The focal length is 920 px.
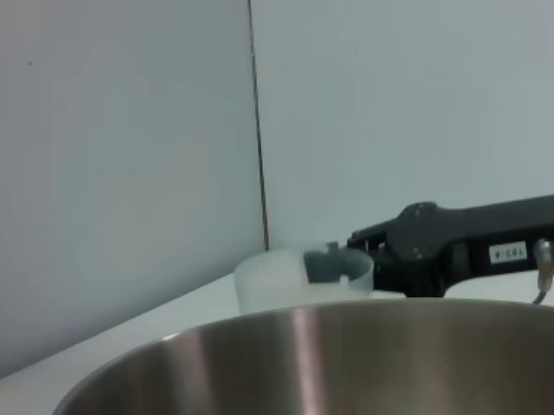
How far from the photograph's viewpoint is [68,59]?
2.248 feet

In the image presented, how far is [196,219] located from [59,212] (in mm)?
184

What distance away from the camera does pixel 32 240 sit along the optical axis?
0.649 m

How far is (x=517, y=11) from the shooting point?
2.714 feet

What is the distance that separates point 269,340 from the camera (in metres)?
0.401

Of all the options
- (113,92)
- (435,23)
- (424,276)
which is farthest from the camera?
(435,23)

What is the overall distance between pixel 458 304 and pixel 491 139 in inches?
19.10

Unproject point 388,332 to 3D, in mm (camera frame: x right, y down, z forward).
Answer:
(49, 55, 402)

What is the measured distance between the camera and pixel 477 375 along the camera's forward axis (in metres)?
0.385

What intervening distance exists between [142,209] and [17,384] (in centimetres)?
21.3

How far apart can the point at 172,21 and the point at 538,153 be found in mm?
342

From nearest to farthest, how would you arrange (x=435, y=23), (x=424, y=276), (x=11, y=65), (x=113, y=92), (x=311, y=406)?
(x=311, y=406) → (x=424, y=276) → (x=11, y=65) → (x=113, y=92) → (x=435, y=23)

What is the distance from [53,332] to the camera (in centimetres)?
66.9

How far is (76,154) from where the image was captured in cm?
69.3

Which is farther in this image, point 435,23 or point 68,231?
point 435,23

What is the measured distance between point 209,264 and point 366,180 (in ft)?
0.588

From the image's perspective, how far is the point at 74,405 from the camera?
12.14 inches

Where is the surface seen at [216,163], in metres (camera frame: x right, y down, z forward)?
(-0.057, -0.041, 0.867)

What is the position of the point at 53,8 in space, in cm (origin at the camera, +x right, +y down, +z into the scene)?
(-16.3, -14.5, 67.2)

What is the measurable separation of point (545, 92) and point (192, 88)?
12.17 inches

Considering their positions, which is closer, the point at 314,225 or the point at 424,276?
the point at 424,276

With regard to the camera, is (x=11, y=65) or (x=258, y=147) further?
(x=258, y=147)

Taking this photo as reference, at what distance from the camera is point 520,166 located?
846 mm
